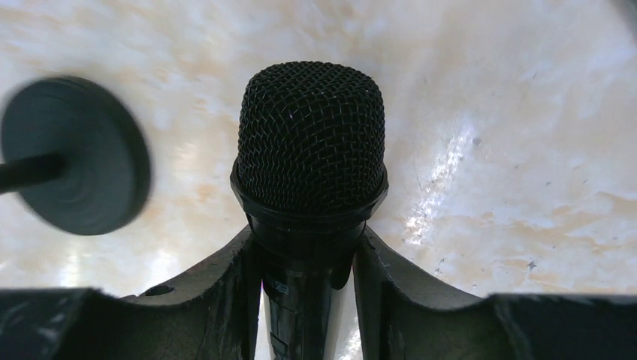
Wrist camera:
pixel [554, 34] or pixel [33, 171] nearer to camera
pixel [554, 34]
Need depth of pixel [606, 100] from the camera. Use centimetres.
approximately 16.1 cm
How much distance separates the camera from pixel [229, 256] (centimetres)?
approximately 9.7 cm
